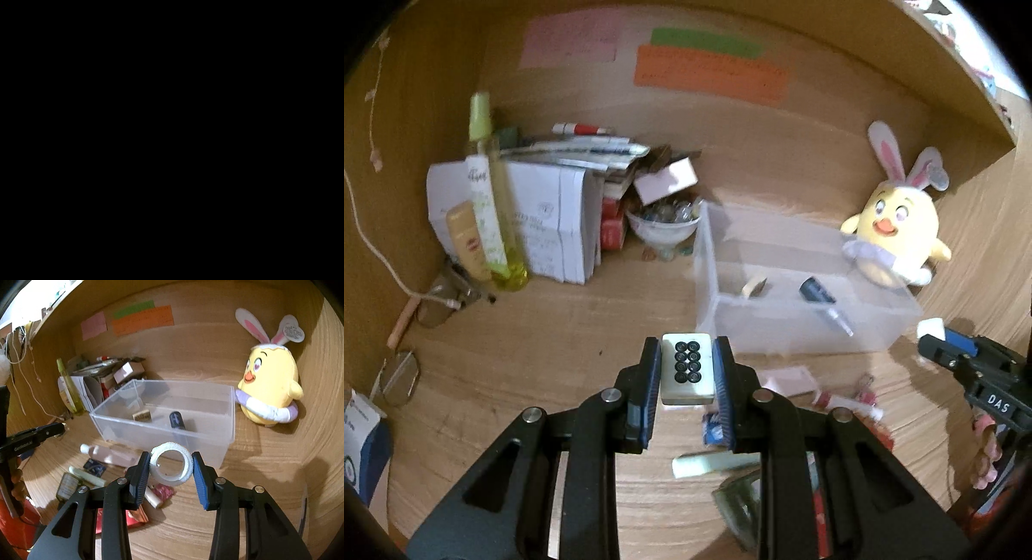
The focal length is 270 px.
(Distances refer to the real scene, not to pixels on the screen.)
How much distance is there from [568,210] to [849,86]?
1.450ft

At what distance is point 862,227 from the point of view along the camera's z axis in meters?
0.372

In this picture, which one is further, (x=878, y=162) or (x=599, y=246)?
(x=878, y=162)

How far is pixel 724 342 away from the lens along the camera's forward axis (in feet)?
0.366

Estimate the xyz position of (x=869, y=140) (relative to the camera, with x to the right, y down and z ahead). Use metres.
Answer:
(0.314, -0.237, 0.330)

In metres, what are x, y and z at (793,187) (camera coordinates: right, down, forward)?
(0.174, -0.149, 0.393)

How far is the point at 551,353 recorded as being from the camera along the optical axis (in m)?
0.213

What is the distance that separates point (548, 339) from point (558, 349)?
0.66 inches

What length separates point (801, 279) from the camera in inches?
13.90

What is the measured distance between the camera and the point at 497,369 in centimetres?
18.4

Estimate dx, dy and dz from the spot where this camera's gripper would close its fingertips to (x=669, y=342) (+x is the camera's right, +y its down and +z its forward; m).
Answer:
(-0.009, -0.004, -0.004)

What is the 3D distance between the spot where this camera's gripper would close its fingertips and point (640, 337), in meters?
0.125

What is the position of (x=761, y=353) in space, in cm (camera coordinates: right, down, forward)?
(7.2, 7.4, 24.6)

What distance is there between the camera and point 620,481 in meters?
0.140

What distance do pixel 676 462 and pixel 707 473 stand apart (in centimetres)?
2.9

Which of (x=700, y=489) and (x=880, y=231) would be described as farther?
(x=880, y=231)

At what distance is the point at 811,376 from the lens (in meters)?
0.225

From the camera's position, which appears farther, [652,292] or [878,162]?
[878,162]

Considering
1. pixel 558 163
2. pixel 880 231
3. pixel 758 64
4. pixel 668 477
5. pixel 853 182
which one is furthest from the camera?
pixel 853 182

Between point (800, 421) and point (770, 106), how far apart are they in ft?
1.280

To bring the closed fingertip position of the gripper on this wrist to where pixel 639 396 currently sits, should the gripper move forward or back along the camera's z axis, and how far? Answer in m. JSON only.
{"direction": "back", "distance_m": 0.054}

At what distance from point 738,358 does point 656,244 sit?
0.584 feet

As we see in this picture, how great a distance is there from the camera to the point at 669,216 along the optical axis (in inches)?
12.40

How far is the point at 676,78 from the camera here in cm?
28.1

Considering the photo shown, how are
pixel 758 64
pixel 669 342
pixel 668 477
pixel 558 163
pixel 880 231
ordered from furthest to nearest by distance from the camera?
1. pixel 880 231
2. pixel 758 64
3. pixel 558 163
4. pixel 668 477
5. pixel 669 342

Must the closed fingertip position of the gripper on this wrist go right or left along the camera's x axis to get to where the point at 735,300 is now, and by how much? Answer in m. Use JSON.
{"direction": "right", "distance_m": 0.035}

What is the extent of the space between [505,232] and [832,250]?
1.377ft
